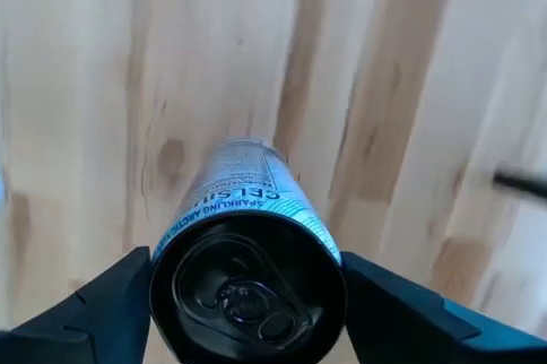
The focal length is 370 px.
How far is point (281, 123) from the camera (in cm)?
23.5
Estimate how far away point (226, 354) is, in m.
0.102
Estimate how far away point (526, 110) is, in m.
0.228
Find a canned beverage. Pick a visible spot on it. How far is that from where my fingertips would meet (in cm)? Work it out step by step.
Where the fingertips would meet: at (255, 265), depth ≈ 10.9 cm
Canned beverage: at (249, 284), depth ≈ 9.7 cm
Forward = object depth - fingertip depth = 9.7 - 10.9 = -1.2 cm
Right of the fingertips ≈ -0.3 cm
Down from the fingertips ≈ 0.3 cm
Straight-line distance = √(forward² + right² + down²) = √((-1.2)² + (-0.3)² + 0.3²) = 1.3 cm
